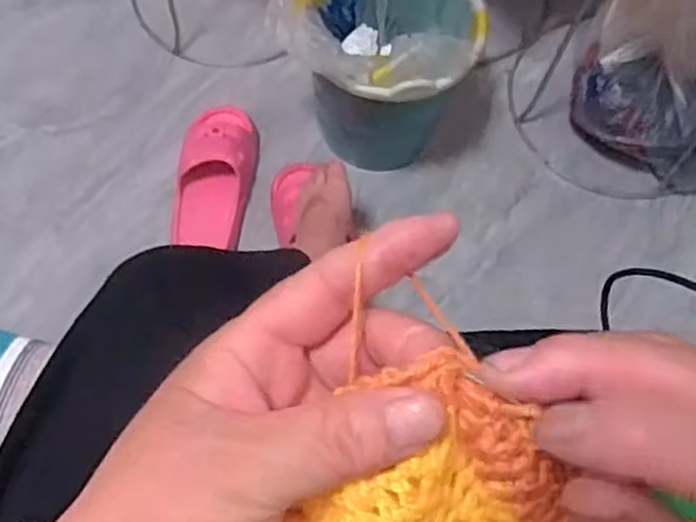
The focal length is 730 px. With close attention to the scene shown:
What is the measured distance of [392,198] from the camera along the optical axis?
3.811 feet

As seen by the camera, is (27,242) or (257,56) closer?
(27,242)

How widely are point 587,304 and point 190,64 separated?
757 millimetres

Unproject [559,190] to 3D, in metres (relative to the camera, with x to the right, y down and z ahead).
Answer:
(0.329, -0.111, 1.166)

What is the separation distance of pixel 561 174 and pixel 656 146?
141 millimetres

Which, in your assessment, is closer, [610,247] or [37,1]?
[610,247]

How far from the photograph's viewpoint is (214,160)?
106.9 cm

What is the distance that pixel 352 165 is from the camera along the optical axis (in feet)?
3.885

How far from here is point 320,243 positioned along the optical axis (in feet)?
2.695

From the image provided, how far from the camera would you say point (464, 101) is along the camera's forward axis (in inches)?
47.11

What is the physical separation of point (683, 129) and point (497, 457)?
40.33 inches

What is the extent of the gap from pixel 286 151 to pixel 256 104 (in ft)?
0.312

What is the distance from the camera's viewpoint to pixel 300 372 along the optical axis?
223 millimetres

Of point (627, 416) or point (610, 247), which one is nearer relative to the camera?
point (627, 416)

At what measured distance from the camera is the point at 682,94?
1055mm

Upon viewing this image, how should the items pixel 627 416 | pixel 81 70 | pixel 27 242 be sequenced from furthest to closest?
pixel 81 70, pixel 27 242, pixel 627 416

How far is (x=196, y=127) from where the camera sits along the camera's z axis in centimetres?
112.6

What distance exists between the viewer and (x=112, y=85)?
4.008 feet

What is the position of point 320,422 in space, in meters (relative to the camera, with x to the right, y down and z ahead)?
(-0.007, 0.041, 0.187)

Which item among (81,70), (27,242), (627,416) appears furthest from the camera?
(81,70)

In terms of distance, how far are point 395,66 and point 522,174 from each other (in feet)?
1.071

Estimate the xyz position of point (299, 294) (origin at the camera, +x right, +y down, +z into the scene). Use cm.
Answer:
(-1.5, 1.0, 21.9)

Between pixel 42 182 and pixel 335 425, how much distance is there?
1054 mm
